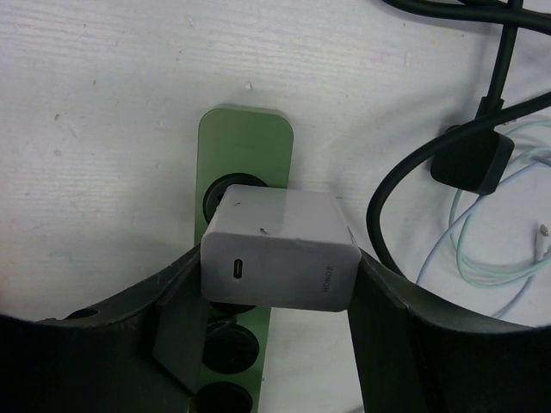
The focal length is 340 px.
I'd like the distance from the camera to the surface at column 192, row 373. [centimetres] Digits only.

11

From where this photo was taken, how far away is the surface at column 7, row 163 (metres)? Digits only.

0.18

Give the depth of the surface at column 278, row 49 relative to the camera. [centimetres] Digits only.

18

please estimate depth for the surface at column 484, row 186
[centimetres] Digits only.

18

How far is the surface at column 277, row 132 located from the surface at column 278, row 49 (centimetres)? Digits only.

5

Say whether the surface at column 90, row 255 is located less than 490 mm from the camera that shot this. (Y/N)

Y

